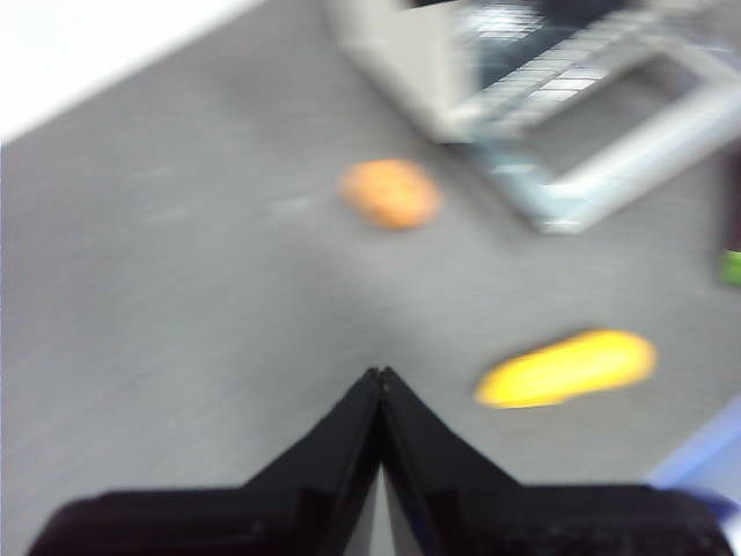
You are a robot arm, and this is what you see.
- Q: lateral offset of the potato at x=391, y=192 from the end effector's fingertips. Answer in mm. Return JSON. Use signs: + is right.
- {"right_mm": 12}
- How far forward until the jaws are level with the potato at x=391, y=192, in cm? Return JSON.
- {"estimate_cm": 42.1}
